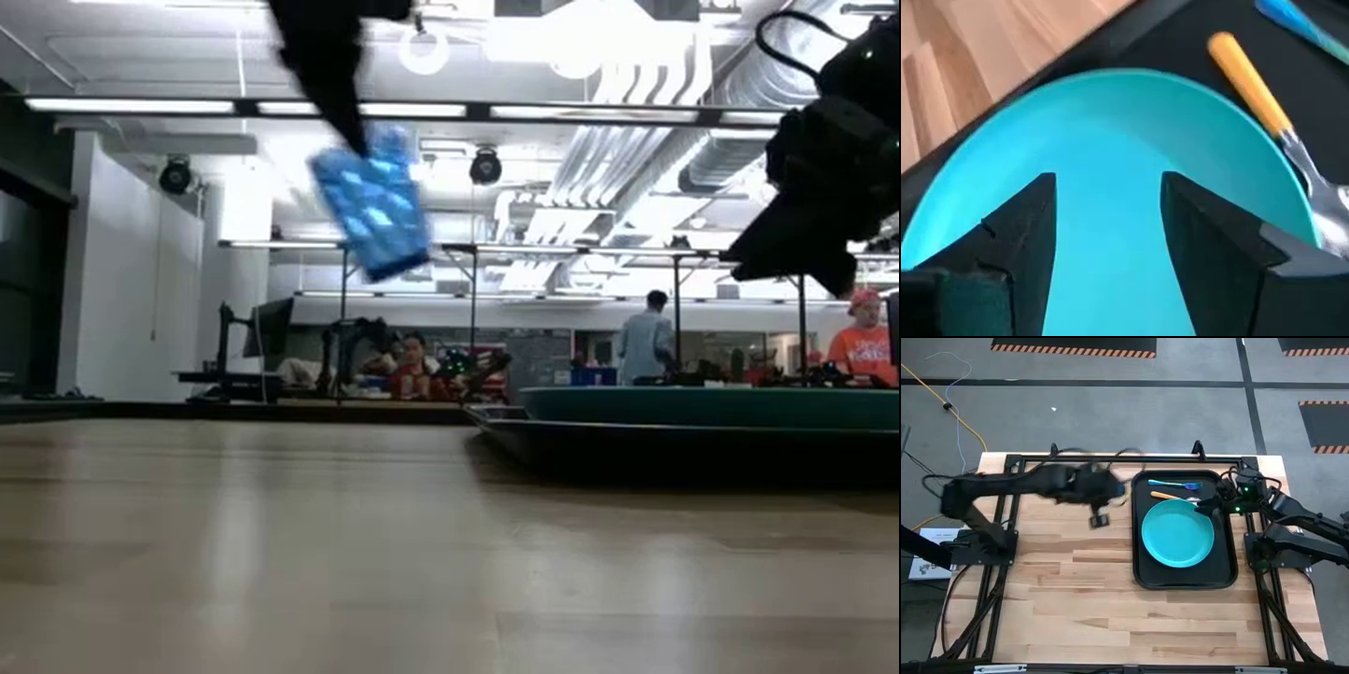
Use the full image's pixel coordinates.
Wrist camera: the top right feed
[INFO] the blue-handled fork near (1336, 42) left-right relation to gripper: right
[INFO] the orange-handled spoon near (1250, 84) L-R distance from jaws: 104mm right
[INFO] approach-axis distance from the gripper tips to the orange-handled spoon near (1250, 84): 155mm
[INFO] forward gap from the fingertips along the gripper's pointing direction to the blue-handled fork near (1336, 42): 159mm
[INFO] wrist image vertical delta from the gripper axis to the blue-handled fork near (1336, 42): 15mm up
